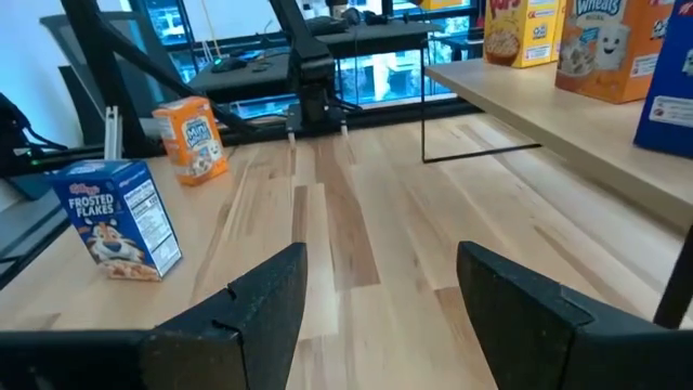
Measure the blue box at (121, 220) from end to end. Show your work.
Real size: about 13.1 cm
Opposite edges: (92, 160), (151, 279)
Apparent size = sqrt((151 - 92)^2 + (279 - 160)^2) = 133 px
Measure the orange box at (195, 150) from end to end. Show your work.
Real size: about 12.9 cm
Opposite edges: (178, 100), (205, 180)
Apparent size = sqrt((205 - 178)^2 + (180 - 100)^2) = 84 px
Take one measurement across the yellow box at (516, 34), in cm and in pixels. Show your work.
Real size: about 7.8 cm
Opposite edges: (485, 34), (553, 34)
Apparent size = 553 - 485 = 68 px
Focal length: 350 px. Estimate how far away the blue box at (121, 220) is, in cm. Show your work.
Distance from the camera = focal length * real size / apparent size = 350 * 13.1 / 133 = 34.5 cm
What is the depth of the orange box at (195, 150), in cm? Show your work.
Distance from the camera = focal length * real size / apparent size = 350 * 12.9 / 84 = 53.8 cm
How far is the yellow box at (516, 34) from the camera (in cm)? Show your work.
Distance from the camera = focal length * real size / apparent size = 350 * 7.8 / 68 = 40.1 cm
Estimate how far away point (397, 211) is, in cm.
44.1
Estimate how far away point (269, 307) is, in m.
0.072
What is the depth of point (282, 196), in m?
0.506
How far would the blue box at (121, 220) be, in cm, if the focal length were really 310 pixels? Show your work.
Distance from the camera = focal length * real size / apparent size = 310 * 13.1 / 133 = 30.5 cm
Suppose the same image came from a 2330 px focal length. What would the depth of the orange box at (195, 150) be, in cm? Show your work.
Distance from the camera = focal length * real size / apparent size = 2330 * 12.9 / 84 = 357.8 cm
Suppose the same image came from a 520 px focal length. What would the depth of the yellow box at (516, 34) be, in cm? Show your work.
Distance from the camera = focal length * real size / apparent size = 520 * 7.8 / 68 = 59.6 cm
